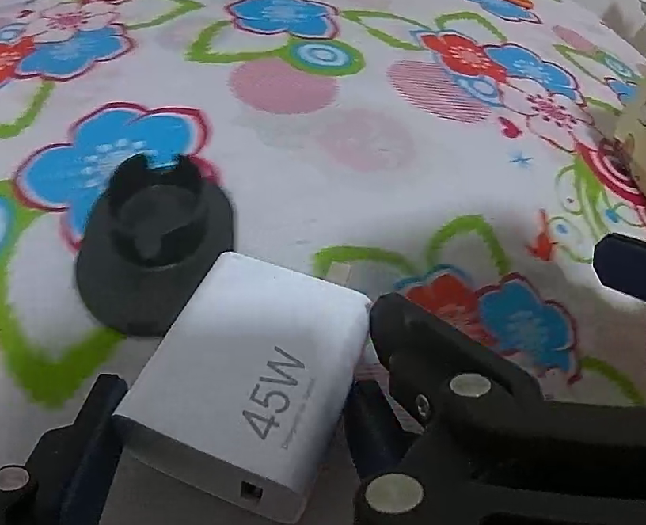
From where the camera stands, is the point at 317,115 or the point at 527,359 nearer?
the point at 527,359

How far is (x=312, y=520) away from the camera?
0.11 meters

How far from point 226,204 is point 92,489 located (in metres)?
0.12

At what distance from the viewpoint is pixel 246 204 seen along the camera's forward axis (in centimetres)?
17.9

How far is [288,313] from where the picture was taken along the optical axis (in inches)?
4.52

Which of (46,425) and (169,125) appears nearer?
(46,425)

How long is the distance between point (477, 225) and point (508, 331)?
4.9cm

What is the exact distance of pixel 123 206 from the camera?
0.16 m

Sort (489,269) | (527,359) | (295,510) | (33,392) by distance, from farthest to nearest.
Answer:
(489,269) → (527,359) → (33,392) → (295,510)

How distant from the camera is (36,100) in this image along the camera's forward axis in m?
0.21

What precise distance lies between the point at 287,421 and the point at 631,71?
1.446ft

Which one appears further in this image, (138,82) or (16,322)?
(138,82)

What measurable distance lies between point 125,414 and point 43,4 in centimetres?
35.2

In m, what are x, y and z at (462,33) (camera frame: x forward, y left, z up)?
(0.320, -0.108, 0.164)

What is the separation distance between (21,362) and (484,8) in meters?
0.42

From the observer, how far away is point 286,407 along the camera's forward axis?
100 mm

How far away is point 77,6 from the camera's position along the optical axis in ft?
0.95

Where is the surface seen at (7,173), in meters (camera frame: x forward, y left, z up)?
(0.173, 0.133, 0.039)

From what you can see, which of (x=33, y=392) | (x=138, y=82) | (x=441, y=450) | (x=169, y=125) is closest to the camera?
(x=441, y=450)

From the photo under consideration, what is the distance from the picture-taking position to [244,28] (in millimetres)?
274

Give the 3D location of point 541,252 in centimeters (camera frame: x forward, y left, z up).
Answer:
(18.6, -9.0, 0.4)

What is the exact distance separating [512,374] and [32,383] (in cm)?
12.7

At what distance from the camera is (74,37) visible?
255mm
